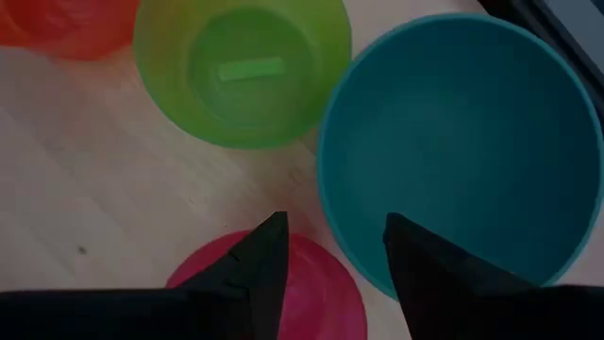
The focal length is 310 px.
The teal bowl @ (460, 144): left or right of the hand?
right
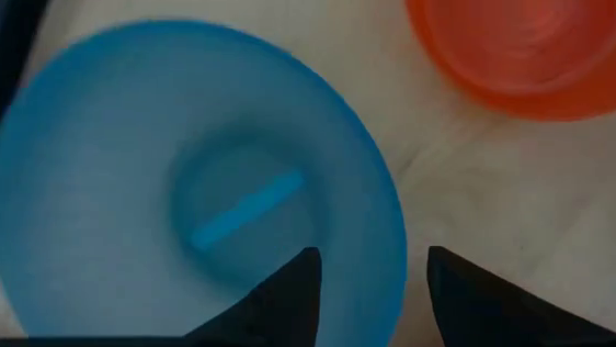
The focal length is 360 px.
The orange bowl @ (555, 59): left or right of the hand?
right
